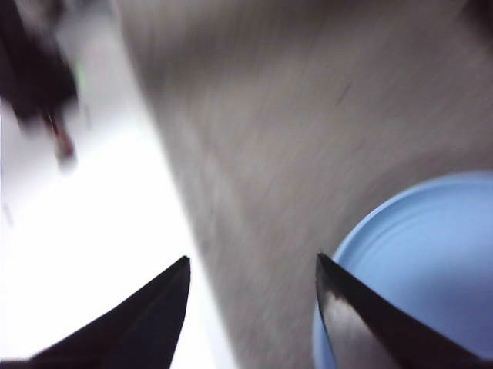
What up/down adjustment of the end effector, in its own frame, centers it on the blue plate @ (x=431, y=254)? Move 52 mm down.
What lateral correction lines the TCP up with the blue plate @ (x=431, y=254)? Around 115 mm right.
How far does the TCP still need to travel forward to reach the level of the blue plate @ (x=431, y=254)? Still 89 mm.
